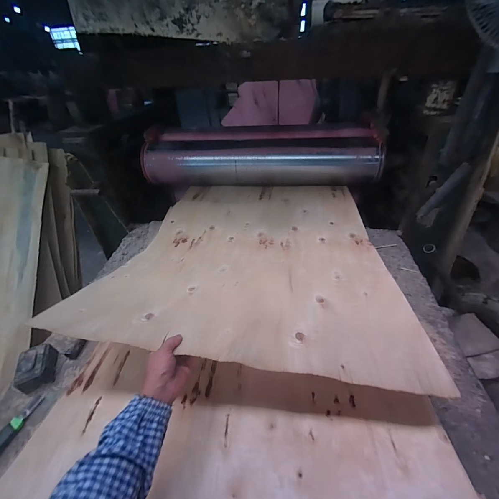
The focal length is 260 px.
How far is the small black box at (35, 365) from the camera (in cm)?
72.7
